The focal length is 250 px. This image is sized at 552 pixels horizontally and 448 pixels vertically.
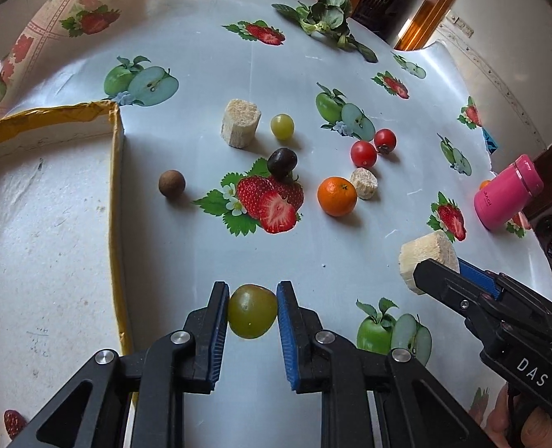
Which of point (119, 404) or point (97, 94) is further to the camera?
point (97, 94)

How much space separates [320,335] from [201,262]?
0.381 ft

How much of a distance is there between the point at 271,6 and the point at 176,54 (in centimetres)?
23.1

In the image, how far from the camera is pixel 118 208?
0.500 feet

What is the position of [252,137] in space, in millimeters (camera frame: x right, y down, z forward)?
(-21, -80, 225)

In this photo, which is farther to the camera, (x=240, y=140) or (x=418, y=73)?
(x=418, y=73)

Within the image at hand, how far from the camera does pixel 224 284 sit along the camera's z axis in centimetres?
11.3

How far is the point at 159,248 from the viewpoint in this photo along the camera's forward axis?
0.551 ft

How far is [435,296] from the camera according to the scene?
124 mm

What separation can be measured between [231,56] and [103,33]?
0.627 ft

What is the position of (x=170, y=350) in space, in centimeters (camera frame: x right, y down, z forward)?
(-3.3, 4.1, 6.9)

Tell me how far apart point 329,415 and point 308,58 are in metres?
0.388

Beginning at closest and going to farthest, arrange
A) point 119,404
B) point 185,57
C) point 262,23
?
point 119,404, point 185,57, point 262,23

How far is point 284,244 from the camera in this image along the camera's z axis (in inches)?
7.92

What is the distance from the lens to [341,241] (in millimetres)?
218

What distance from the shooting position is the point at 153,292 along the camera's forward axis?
0.154 metres

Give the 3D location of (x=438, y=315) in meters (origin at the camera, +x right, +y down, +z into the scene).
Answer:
(0.170, 0.093, 0.210)

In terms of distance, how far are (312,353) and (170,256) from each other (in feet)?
0.421

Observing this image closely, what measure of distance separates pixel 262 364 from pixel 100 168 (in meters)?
0.200

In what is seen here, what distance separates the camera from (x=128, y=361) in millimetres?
63

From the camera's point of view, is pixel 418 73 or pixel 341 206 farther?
pixel 418 73

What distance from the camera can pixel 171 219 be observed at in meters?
0.180

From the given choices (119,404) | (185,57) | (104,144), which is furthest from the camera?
(185,57)
